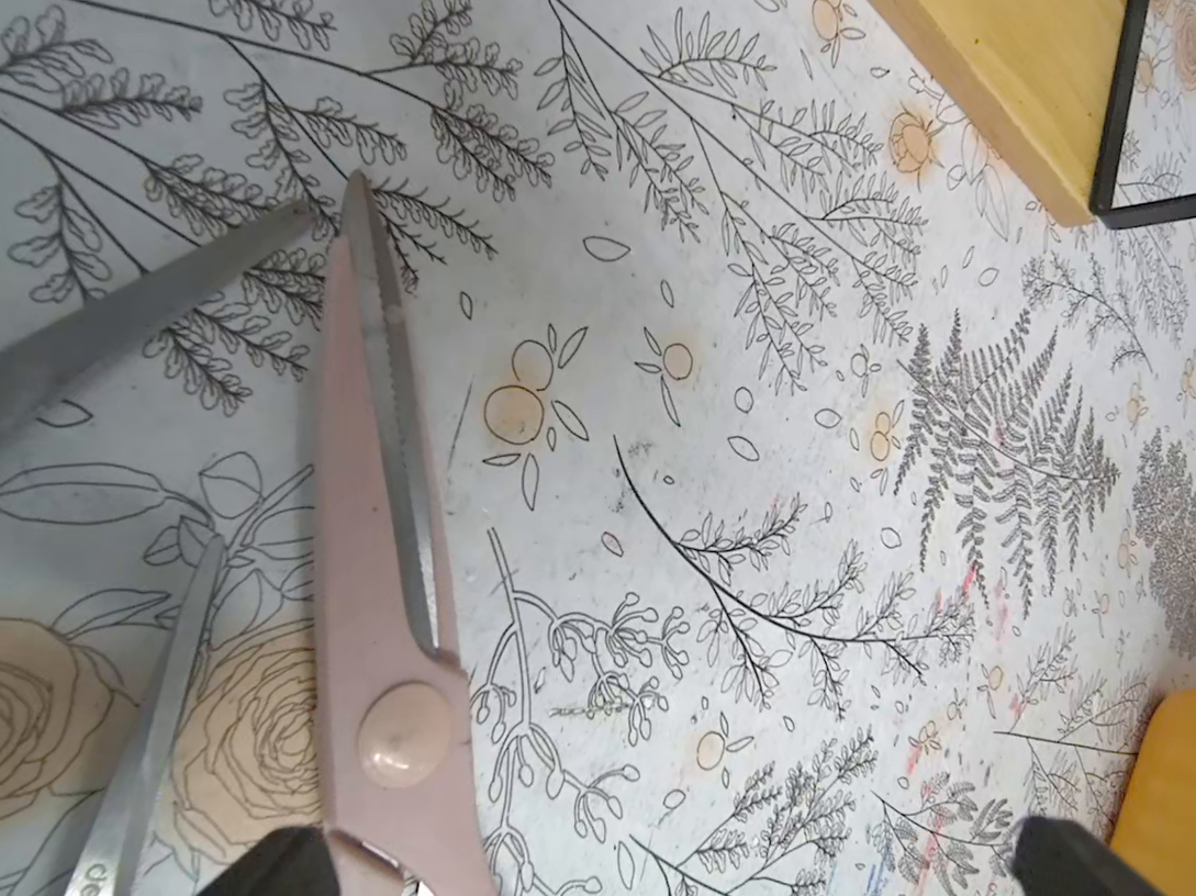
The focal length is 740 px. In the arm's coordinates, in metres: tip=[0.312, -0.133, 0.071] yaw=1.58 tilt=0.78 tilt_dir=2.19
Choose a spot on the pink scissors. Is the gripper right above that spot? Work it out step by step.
Pink scissors: at (394, 689)
Going straight down, the gripper lands at: (478, 716)
Error right in the picture ~ -0.015 m
Error up in the picture ~ 0.008 m
Picture right, in the arm's axes = (cos(yaw), sin(yaw)) = (cos(1.58), sin(1.58)) = (-0.009, 1.000)
Picture up, in the arm's axes = (-sin(yaw), cos(yaw)) = (-1.000, -0.009)
Move = error right * picture right + error up * picture up = -0.015 * (-0.009, 1.000) + 0.008 * (-1.000, -0.009) = (-0.008, -0.015) m
Goal = tip + move = (0.312, -0.133) + (-0.008, -0.015) = (0.304, -0.148) m
Distance to move = sqrt((-0.008)**2 + (-0.015)**2) = 0.017 m
Lined up (within 0.02 m)? 0.017 < 0.02, so yes
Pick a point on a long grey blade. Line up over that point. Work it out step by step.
Long grey blade: at (387, 345)
Going straight down, the gripper lands at: (478, 716)
Error right in the picture ~ -0.014 m
Error up in the picture ~ 0.063 m
Picture right, in the arm's axes = (cos(yaw), sin(yaw)) = (cos(1.58), sin(1.58)) = (-0.009, 1.000)
Picture up, in the arm's axes = (-sin(yaw), cos(yaw)) = (-1.000, -0.009)
Move = error right * picture right + error up * picture up = -0.014 * (-0.009, 1.000) + 0.063 * (-1.000, -0.009) = (-0.063, -0.015) m
Goal = tip + move = (0.312, -0.133) + (-0.063, -0.015) = (0.249, -0.148) m
Distance to move = sqrt((-0.063)**2 + (-0.015)**2) = 0.065 m
Lined up before the move (within 0.02 m)? 0.065 >= 0.02, so no
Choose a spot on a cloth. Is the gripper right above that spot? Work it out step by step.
Cloth: at (840, 427)
Going straight down, the gripper lands at: (478, 716)
Error right in the picture ~ 0.110 m
Error up in the picture ~ 0.046 m
Picture right, in the arm's axes = (cos(yaw), sin(yaw)) = (cos(1.58), sin(1.58)) = (-0.009, 1.000)
Picture up, in the arm's axes = (-sin(yaw), cos(yaw)) = (-1.000, -0.009)
Move = error right * picture right + error up * picture up = 0.110 * (-0.009, 1.000) + 0.046 * (-1.000, -0.009) = (-0.047, 0.110) m
Goal = tip + move = (0.312, -0.133) + (-0.047, 0.110) = (0.265, -0.023) m
Distance to move = sqrt((-0.047)**2 + 0.110**2) = 0.120 m
Lined up (within 0.02 m)? 0.120 >= 0.02, so no
